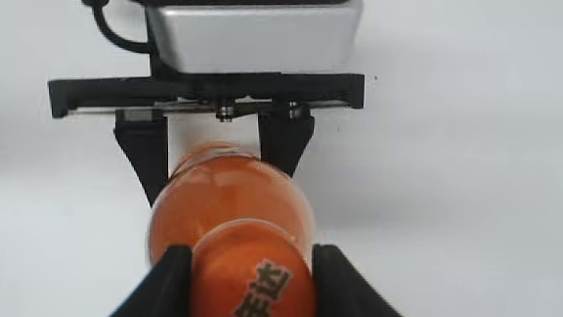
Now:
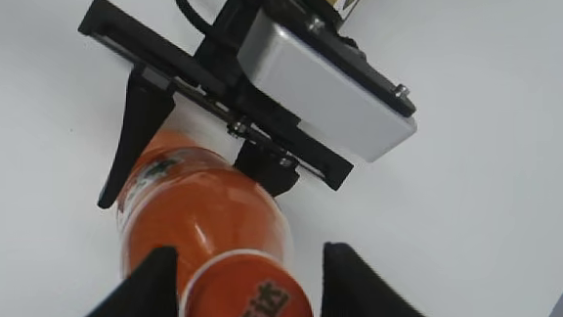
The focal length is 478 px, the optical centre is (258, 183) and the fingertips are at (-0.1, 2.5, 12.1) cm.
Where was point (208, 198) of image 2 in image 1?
[200, 190]
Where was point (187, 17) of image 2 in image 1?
[127, 49]
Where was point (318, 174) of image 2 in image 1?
[338, 104]
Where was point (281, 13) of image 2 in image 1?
out of view
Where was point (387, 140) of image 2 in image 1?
[341, 36]
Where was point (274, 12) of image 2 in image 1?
out of view
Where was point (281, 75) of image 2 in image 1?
[199, 47]
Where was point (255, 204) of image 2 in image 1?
[248, 180]
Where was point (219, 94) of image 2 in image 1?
[190, 94]
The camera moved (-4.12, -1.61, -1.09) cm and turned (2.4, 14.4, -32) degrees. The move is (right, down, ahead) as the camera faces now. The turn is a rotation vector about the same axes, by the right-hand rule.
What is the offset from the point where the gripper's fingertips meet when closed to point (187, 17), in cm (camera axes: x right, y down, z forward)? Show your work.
Same point in image 1: (127, 49)
Lens distortion: small
Without the rotation = (127, 49) rotated by (-2.4, -14.4, 32) degrees = (92, -27)
Parallax in x = 92 - 187 = -95 px
Pixels from centre = 92 - 258 = -166 px
Depth = (focal length * move right - pixels from centre * move ahead) / parallax = (478 * (-4.12) - (-166) * (-1.09)) / (-95) = (-1969.36 - 180.94) / (-95) = -2150.3 / (-95) = 22.6 cm
Right of the camera = (x - centre x) * depth / focal length = (187 - 258) * 22.6 / 478 = -3.4 cm
Down from the camera = (y - centre y) * depth / focal length = (17 - 183) * 22.6 / 478 = -7.8 cm
From the fingertips = (right, down, depth) - fingertips = (-3.4, -7.8, 22.6) - (-0.1, 2.5, 12.1) = (-3.3, -10.3, 10.5) cm
Would the fingertips close on that exact spot? no
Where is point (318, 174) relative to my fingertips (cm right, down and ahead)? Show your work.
Same point in image 1: (338, 104)
Lens distortion: small
Without the rotation = (338, 104) rotated by (-2.4, -14.4, 32) degrees = (247, 146)
Parallax in x = 247 - 318 = -71 px
Pixels from centre = 247 - 258 = -11 px
Depth = (focal length * move right - pixels from centre * move ahead) / parallax = (478 * (-4.12) - (-11) * (-1.09)) / (-71) = (-1969.36 - 11.99) / (-71) = -1981.35 / (-71) = 27.9 cm
Right of the camera = (x - centre x) * depth / focal length = (318 - 258) * 27.9 / 478 = 3.5 cm
Down from the camera = (y - centre y) * depth / focal length = (174 - 183) * 27.9 / 478 = -0.5 cm
From the fingertips = (right, down, depth) - fingertips = (3.5, -0.5, 27.9) - (-0.1, 2.5, 12.1) = (3.6, -3.0, 15.8) cm
Would the fingertips close on that exact spot? no
